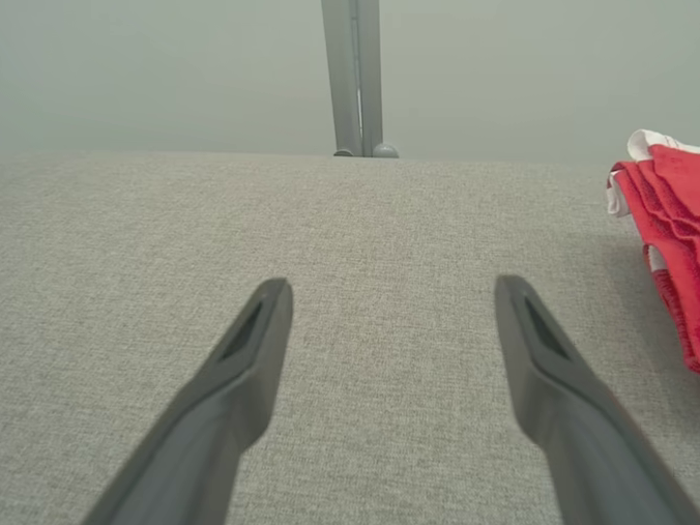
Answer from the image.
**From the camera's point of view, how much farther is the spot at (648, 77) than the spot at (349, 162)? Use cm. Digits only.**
17.5

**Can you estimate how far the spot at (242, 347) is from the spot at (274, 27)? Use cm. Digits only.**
65.0

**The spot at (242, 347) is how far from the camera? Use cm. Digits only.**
9.2

